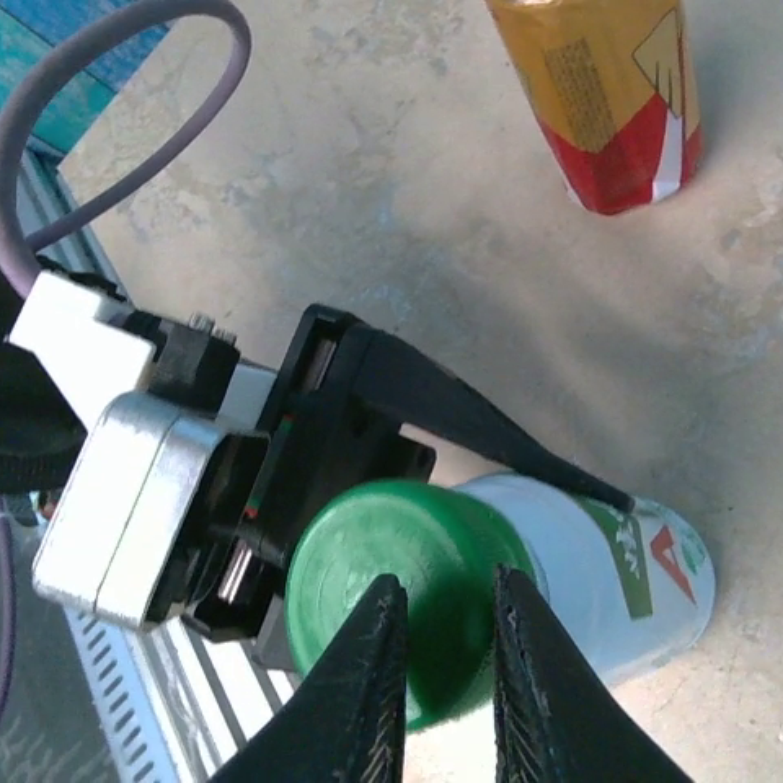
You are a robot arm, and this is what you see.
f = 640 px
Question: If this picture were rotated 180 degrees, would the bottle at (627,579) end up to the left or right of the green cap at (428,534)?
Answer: Left.

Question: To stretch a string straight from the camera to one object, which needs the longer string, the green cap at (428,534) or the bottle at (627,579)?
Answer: The bottle.

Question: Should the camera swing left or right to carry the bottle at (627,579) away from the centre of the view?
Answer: Left.

